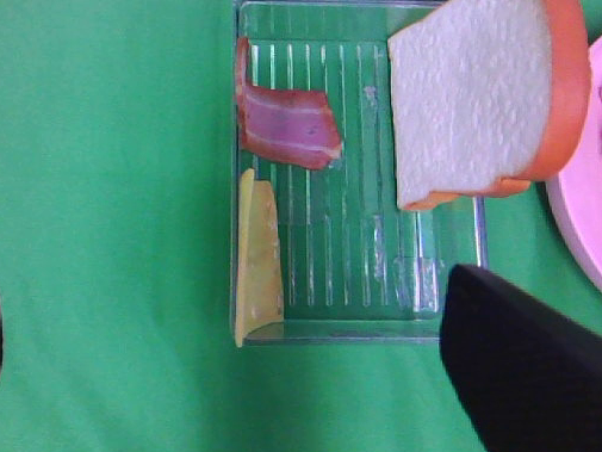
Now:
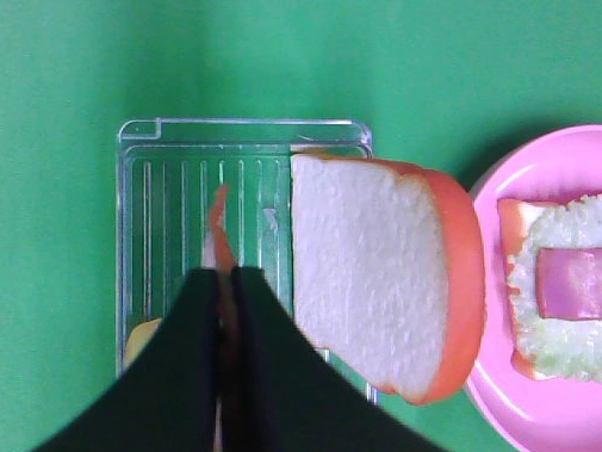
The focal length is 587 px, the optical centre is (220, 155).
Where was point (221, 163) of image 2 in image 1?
[323, 49]
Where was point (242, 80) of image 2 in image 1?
out of view
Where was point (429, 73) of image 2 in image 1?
out of view
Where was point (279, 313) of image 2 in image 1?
on the gripper
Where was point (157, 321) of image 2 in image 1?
[264, 182]
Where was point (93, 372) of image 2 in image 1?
[205, 230]
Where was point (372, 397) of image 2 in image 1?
[482, 260]
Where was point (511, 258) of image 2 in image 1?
out of view
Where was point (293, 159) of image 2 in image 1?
[391, 40]
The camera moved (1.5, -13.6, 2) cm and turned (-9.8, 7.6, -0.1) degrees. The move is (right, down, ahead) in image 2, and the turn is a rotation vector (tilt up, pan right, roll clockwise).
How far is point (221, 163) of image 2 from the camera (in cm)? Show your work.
Same point in image 1: (323, 49)
Lens distortion: small
With the camera's turn undone = (323, 49) rotated by (9.8, -7.6, 0.1) degrees = (247, -57)
Parallax in y = -57 - 163 = -220 px
Pixels from centre = -57 - 155 = -212 px
Depth = (focal length * move down - pixels from centre * move ahead) / parallax = (587 * (-13.6) - (-212) * 2) / (-220) = (-7983.2 - (-424)) / (-220) = -7559.2 / (-220) = 34.4 cm
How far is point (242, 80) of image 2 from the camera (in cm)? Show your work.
Same point in image 1: out of view, so can't triangulate
Depth by eye ≈ 34.8 cm
